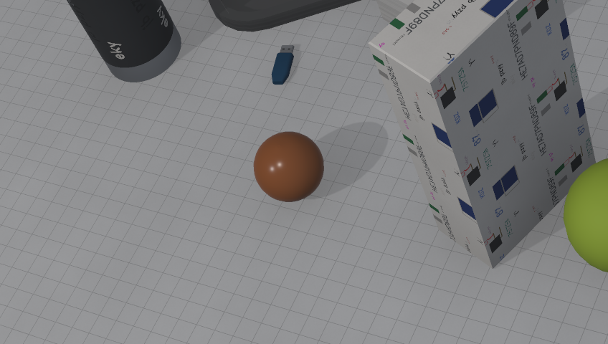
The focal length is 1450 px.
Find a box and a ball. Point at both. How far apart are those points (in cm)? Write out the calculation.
Box: pixel (487, 113), depth ≈ 68.2 cm
Ball: pixel (288, 166), depth ≈ 79.6 cm
Offset across the image ≈ 9.8 cm
Depth offset = 79.6 - 68.2 = 11.4 cm
Total distance = √(offset across the image² + depth offset²) = √(9.8² + 11.4²) = 15.0 cm
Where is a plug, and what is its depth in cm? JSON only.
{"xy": [282, 64], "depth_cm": 88.1}
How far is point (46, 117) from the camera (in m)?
0.919
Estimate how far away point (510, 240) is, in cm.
76.1
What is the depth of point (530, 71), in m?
0.689
